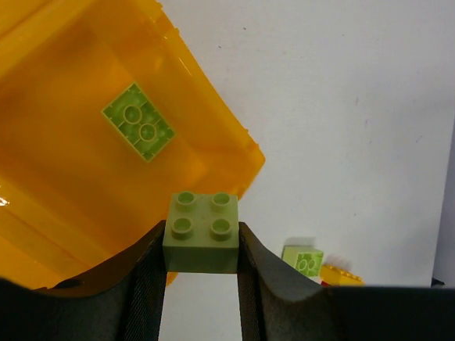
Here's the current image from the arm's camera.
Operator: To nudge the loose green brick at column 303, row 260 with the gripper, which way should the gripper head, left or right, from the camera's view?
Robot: Right
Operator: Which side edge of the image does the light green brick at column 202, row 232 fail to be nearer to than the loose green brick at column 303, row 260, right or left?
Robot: Right
